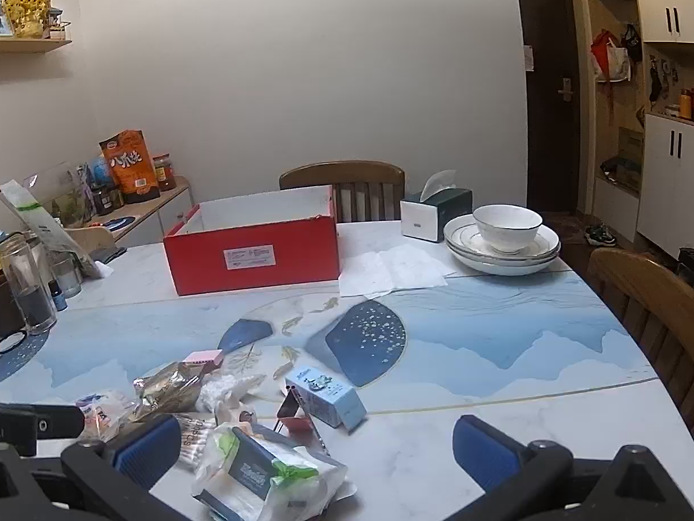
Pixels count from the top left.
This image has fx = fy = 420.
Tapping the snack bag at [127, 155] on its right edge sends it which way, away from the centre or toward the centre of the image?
away from the centre
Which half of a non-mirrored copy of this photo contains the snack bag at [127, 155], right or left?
left
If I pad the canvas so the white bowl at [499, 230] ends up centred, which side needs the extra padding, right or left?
right
